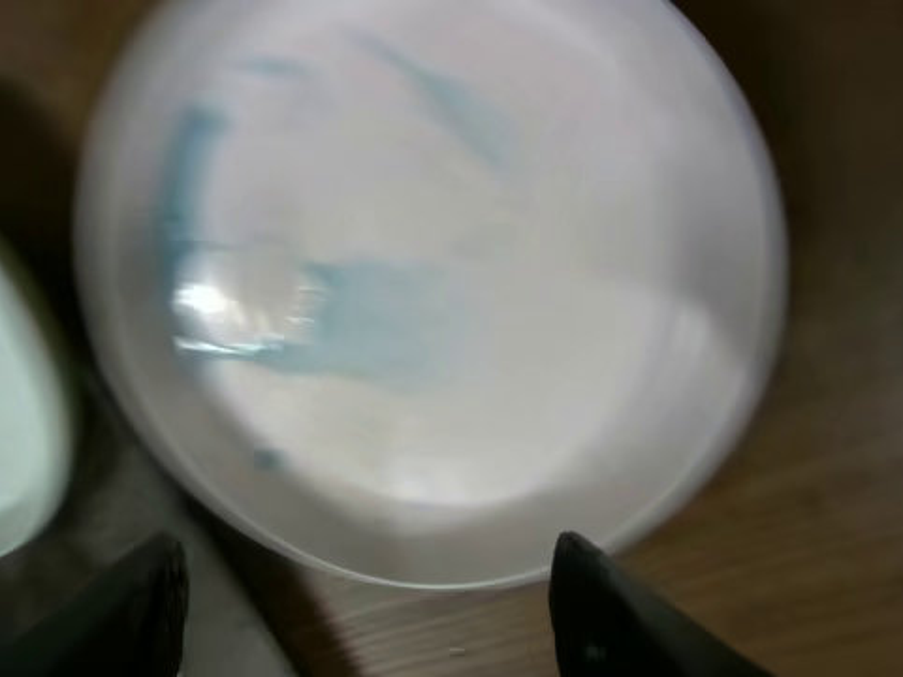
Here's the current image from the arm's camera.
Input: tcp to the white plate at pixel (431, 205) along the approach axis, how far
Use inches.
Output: 3.9
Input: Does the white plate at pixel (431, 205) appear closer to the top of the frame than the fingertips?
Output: yes
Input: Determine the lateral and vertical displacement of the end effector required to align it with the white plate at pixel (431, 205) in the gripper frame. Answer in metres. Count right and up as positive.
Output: +0.017, +0.033
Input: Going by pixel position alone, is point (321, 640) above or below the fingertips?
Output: below
